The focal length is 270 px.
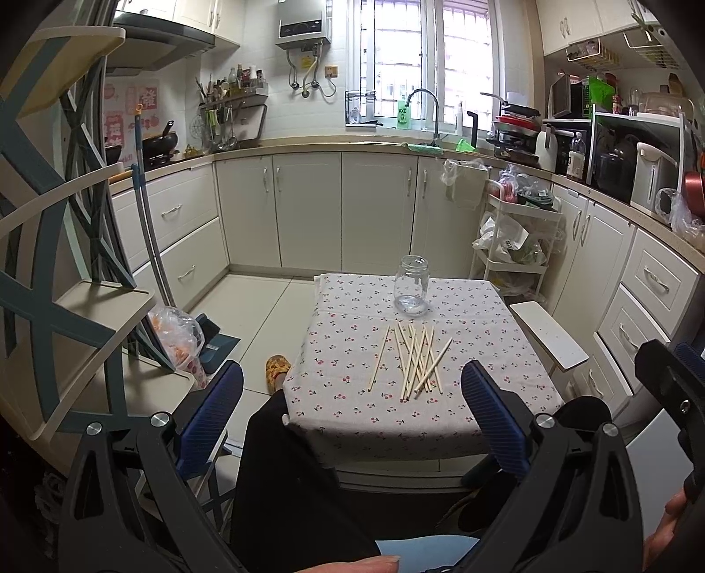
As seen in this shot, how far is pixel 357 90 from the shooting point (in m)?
1.482

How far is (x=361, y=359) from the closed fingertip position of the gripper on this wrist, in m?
0.400

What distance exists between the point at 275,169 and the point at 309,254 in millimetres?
516

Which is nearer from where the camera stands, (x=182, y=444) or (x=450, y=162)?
(x=182, y=444)

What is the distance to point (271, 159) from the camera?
1.263 m

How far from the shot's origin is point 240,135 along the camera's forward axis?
1.567 m

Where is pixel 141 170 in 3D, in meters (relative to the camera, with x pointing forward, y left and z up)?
(0.595, 0.645, 0.360)

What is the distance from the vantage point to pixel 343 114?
1.555 metres

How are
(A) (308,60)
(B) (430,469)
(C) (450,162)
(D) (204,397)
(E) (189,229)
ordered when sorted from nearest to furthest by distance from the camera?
(D) (204,397) < (B) (430,469) < (C) (450,162) < (E) (189,229) < (A) (308,60)

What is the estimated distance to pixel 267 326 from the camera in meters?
1.256

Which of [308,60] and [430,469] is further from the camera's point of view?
[308,60]

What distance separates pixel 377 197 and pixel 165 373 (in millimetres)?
1195

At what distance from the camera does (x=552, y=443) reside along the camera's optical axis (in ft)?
0.175

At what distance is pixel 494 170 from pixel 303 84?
134.5 cm

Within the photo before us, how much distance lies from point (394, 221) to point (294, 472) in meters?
1.231

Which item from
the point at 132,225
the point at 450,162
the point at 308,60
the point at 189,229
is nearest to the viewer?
the point at 132,225

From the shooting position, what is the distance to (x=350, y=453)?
394 mm

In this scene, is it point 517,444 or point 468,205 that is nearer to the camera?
point 517,444

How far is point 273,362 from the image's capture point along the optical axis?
3.178 feet

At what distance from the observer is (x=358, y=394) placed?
0.440 metres

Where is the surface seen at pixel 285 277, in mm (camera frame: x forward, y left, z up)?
(1636, 400, 61)

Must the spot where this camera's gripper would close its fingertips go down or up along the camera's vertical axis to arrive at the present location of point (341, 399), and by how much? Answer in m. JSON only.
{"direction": "down", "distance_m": 0.154}

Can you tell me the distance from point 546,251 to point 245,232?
5.416 feet

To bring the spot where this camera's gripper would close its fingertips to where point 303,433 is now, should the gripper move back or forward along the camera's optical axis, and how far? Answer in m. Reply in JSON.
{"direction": "forward", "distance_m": 0.254}

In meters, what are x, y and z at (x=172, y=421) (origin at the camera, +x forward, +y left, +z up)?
(0.067, 0.058, -0.044)

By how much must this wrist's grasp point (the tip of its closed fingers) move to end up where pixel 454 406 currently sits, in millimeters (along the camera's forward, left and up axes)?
(280, -178, -171)

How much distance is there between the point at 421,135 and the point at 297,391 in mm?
1701
